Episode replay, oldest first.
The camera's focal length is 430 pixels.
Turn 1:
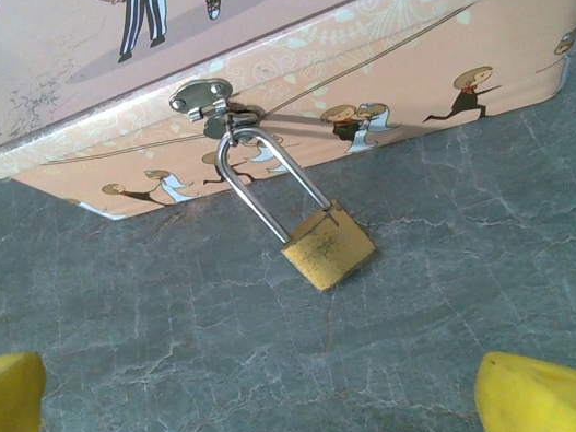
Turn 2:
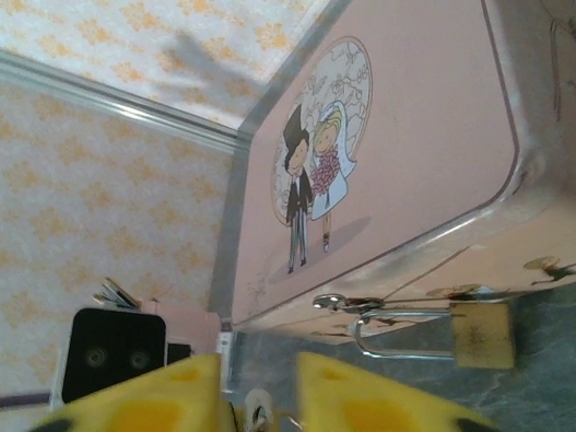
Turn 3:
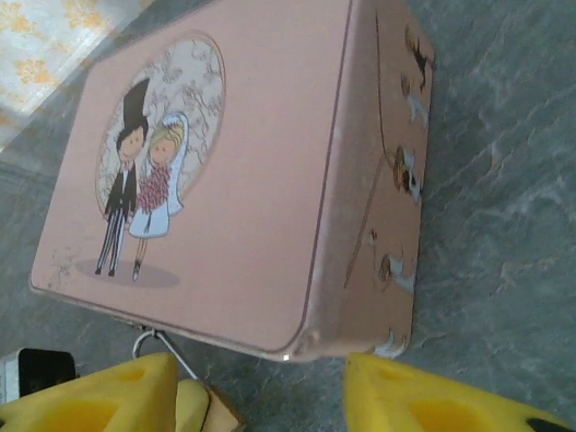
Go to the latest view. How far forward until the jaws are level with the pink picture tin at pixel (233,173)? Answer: 4 in
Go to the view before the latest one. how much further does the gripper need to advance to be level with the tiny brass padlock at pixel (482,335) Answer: 3 in
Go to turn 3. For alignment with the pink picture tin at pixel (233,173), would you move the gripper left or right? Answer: left
